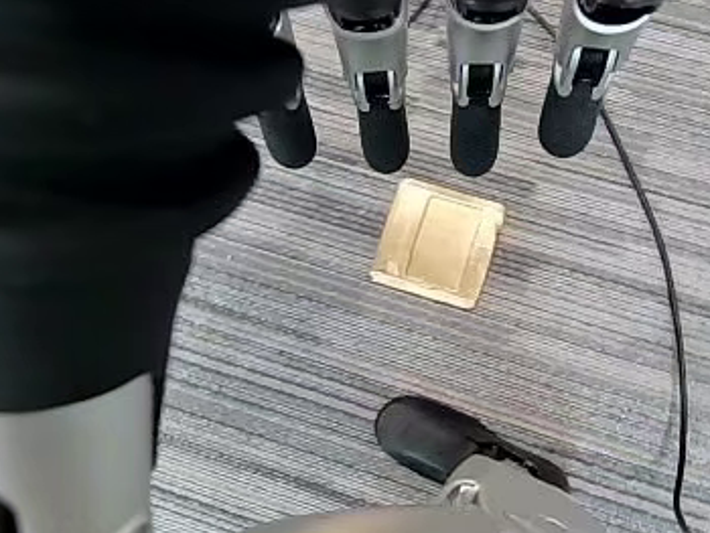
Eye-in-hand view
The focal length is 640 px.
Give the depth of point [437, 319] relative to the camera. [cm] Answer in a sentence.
Its depth is about 59.6 centimetres.
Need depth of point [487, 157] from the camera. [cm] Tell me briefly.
Roughly 20.4 centimetres.
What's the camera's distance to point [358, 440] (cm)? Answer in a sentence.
It's roughly 58.6 centimetres from the lens.
